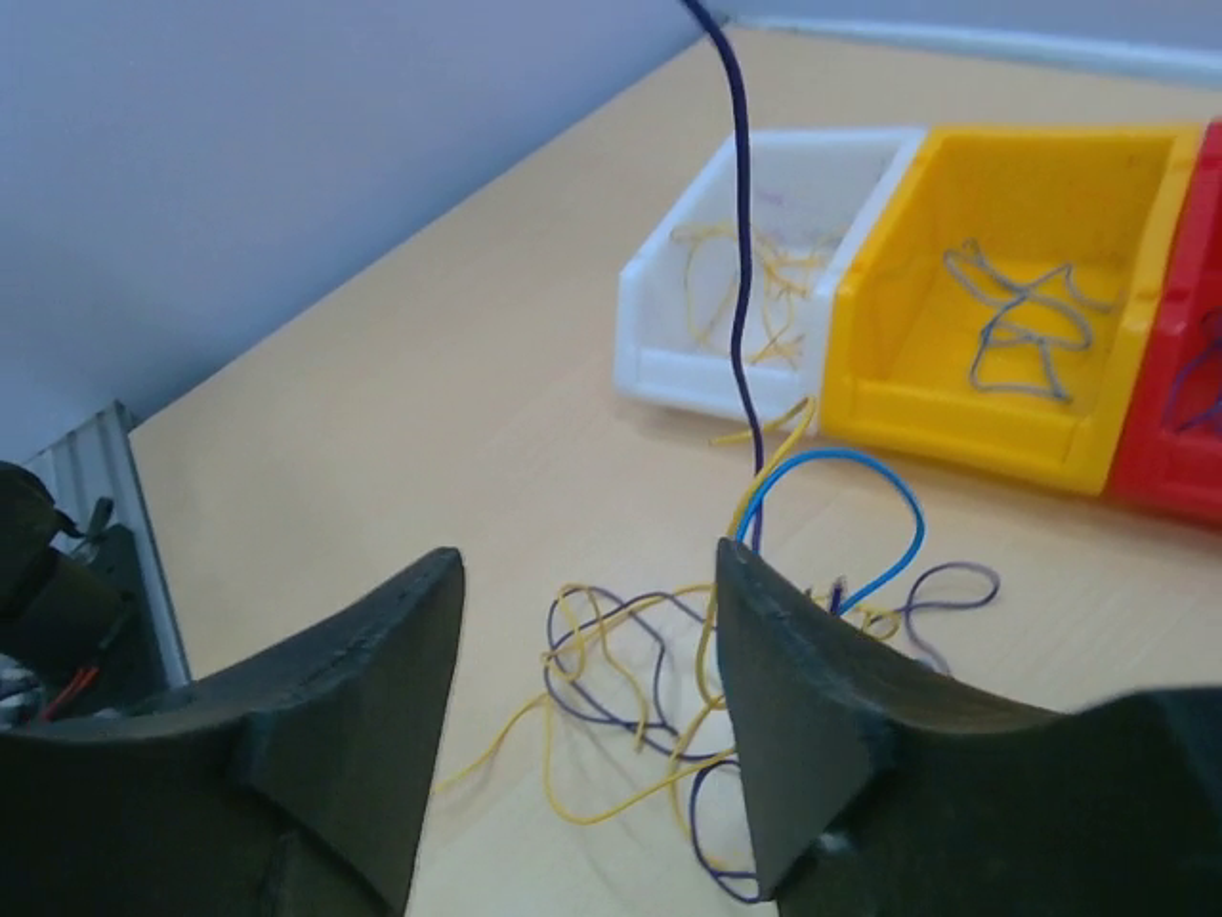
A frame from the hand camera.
Give me the width of the yellow bin seen at (944,371), please.
=> About 12.0cm.
Tell which is farther away: the white bin seen at (821,182) or the yellow bin seen at (944,371).
=> The white bin.
